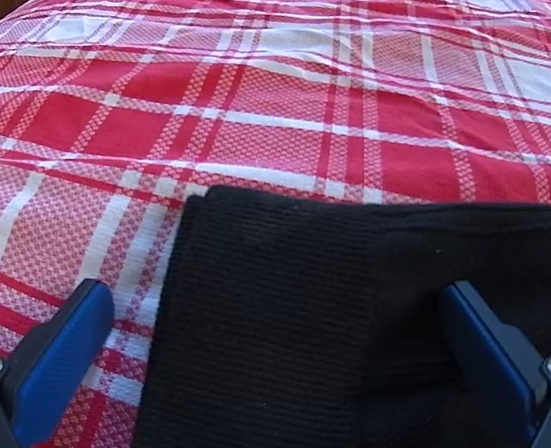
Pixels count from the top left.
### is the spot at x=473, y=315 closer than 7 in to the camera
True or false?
true

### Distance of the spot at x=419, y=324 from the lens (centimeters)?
10.0

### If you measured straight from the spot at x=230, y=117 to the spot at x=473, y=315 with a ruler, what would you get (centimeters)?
12.6

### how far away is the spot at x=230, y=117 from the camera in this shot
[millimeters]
165

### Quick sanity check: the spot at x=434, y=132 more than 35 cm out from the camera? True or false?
false

